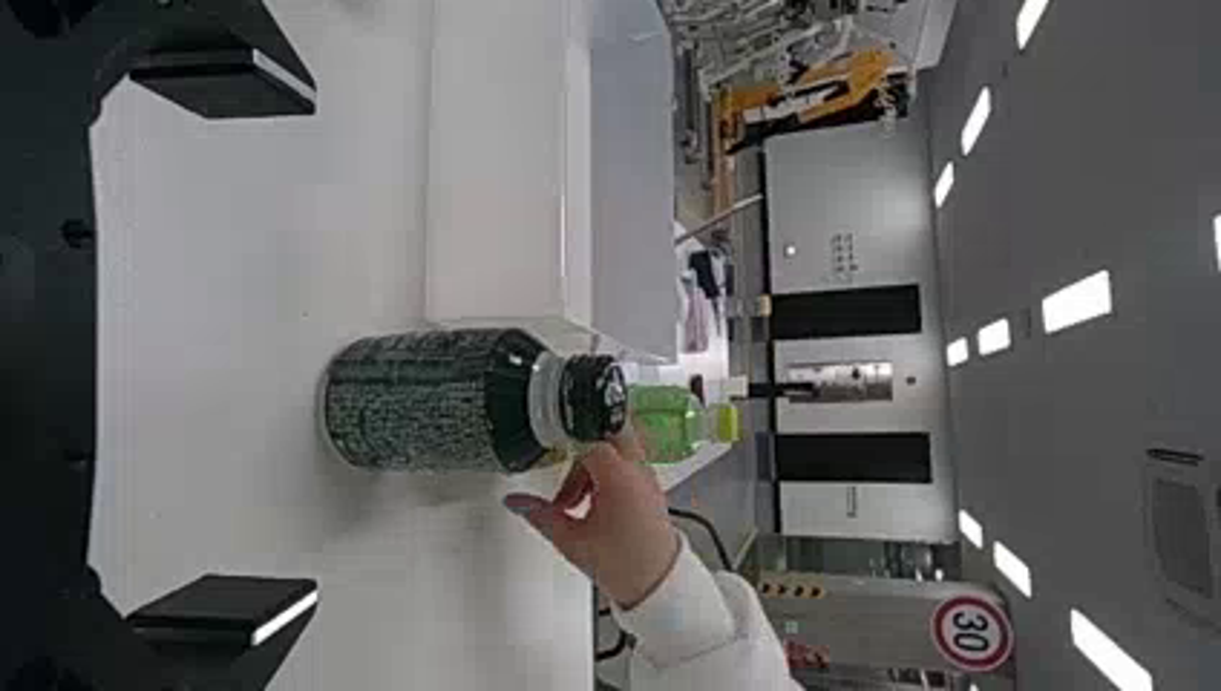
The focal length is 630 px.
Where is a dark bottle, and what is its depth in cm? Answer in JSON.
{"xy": [447, 401], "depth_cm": 25.8}
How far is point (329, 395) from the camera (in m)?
0.278
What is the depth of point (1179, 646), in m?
3.079
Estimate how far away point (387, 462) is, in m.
0.279
